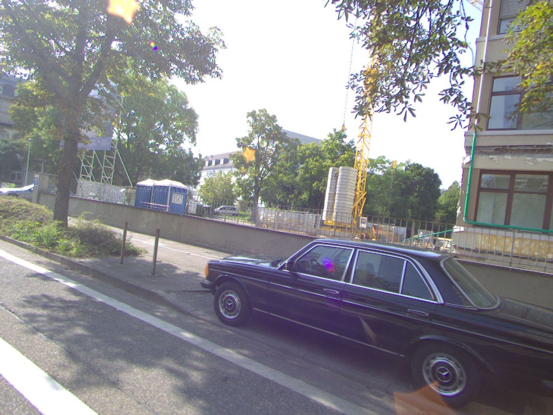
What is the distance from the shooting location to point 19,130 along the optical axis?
3605 cm

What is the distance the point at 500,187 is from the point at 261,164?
27872 millimetres

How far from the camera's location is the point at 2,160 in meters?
36.1

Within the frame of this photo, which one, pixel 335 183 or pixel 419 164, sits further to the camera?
pixel 419 164

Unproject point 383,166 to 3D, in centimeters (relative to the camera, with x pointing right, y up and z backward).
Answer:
(1952, 719, -6274)

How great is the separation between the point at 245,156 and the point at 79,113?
36.6 metres

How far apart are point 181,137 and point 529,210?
31.1 meters

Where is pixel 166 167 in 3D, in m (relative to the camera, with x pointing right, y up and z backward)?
(-11.58, 4.02, -36.01)

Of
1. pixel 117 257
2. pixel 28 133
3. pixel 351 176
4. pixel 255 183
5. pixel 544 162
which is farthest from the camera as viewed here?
pixel 255 183

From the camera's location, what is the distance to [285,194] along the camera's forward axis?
49.2 meters

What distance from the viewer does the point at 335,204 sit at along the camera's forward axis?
32257 mm

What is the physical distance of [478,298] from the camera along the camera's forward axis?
3871 millimetres

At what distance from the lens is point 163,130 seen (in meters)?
33.1

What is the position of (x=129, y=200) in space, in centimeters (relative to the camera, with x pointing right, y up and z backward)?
(-722, 32, -1675)

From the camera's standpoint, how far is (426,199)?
6605 centimetres

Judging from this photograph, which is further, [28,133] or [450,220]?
[450,220]

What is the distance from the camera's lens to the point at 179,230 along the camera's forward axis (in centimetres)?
1255

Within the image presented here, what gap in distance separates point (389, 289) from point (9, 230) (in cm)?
1029

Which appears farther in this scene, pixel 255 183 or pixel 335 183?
pixel 255 183

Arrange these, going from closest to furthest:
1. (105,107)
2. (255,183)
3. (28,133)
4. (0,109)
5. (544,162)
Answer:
(105,107) < (544,162) < (28,133) < (255,183) < (0,109)

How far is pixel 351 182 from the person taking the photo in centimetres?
3194

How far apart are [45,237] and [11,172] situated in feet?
147

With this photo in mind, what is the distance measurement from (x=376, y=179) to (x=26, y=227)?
59.5 metres
